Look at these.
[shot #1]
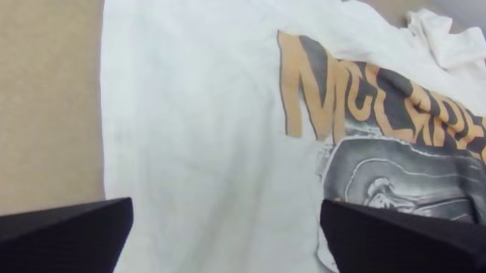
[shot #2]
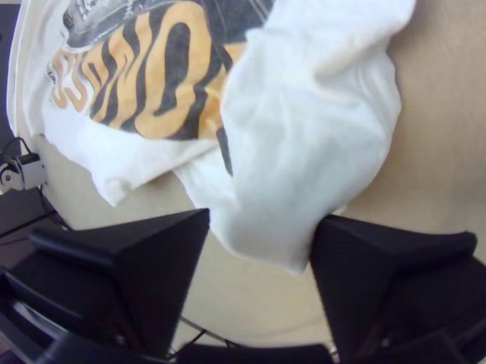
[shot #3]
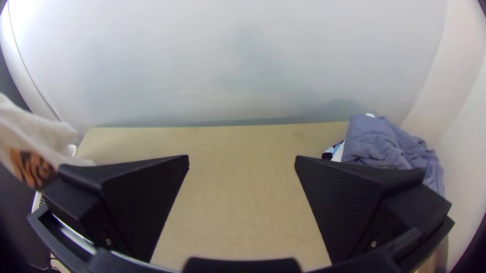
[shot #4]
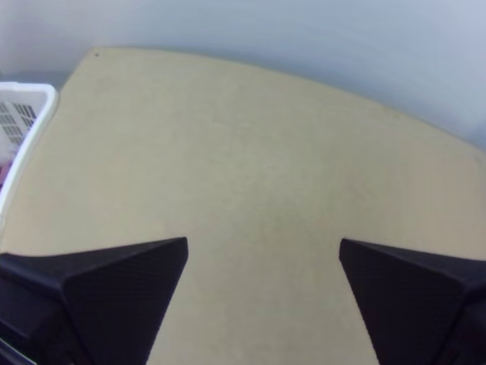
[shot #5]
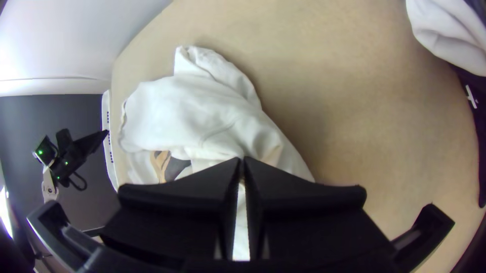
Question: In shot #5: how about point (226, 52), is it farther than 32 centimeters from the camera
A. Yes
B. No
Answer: B

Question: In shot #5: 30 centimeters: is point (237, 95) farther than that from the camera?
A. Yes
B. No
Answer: B

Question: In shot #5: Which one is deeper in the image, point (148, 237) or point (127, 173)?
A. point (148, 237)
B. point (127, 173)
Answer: B

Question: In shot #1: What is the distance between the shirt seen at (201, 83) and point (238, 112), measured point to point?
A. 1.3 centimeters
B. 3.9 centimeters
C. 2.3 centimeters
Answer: B

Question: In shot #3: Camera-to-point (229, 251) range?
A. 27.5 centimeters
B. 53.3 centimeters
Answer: A

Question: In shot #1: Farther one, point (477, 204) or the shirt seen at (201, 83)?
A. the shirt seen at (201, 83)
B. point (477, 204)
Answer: B

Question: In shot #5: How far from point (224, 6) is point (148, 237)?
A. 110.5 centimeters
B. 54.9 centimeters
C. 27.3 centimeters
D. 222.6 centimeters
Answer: C

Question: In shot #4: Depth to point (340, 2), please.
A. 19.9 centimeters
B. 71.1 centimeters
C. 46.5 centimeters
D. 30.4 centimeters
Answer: D

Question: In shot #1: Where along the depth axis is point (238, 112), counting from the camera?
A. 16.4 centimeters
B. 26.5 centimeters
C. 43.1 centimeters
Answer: B

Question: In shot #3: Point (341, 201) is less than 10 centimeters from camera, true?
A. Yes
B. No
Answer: A

